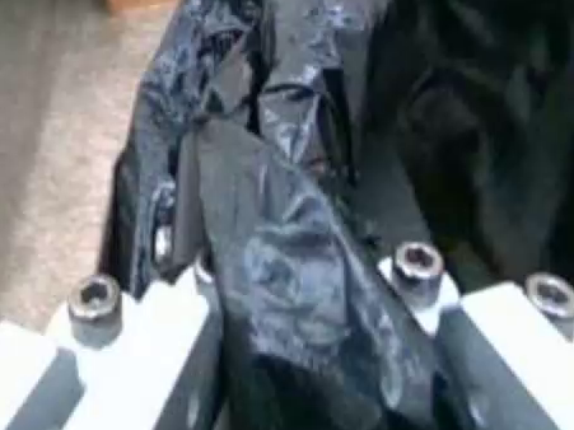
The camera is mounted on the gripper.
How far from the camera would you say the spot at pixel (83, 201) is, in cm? 67.6
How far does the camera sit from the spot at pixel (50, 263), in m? 0.628
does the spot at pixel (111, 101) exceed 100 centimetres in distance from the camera No
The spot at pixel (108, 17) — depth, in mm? 898
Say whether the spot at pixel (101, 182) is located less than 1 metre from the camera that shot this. Yes
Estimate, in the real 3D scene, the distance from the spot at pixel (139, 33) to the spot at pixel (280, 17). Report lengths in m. 0.797
